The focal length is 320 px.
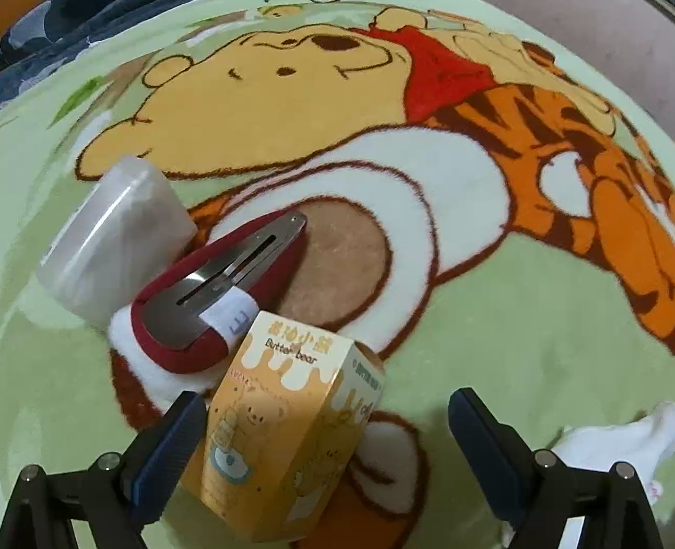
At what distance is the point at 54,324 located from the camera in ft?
0.463

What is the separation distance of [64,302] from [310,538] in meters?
0.154

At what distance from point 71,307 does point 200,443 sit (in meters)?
0.088

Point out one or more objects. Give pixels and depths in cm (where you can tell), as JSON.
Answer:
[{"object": "orange Butter bear box", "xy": [280, 434], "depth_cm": 9.5}, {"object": "clear plastic tub", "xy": [113, 241]}, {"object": "cartoon blanket", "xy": [469, 330], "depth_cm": 15.4}, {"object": "red hair clip", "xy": [222, 288], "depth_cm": 12.9}]

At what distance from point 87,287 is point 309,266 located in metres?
0.113

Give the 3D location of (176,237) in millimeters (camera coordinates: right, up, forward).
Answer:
(-84, 21, 154)

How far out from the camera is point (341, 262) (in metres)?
0.169

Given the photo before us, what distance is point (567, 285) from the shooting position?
0.171 m

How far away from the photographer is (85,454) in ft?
0.360

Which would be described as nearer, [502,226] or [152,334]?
[152,334]

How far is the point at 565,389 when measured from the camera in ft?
0.456

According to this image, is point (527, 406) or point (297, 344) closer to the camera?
point (297, 344)

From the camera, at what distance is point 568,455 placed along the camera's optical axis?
0.342 ft

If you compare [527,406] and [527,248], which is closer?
[527,406]

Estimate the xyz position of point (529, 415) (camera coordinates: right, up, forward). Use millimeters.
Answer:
(100, -70, 133)

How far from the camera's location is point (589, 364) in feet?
0.480

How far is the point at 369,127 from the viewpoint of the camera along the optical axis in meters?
0.221

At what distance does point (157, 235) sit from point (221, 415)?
0.307 ft
